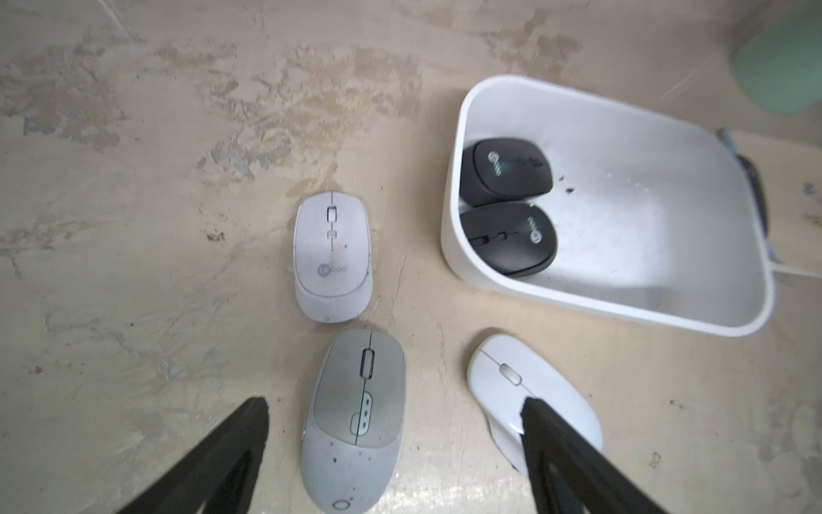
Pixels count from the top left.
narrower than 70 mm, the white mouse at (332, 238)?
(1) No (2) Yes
2

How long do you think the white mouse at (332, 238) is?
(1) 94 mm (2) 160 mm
1

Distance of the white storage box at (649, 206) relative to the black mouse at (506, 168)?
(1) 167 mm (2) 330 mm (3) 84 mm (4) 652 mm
1

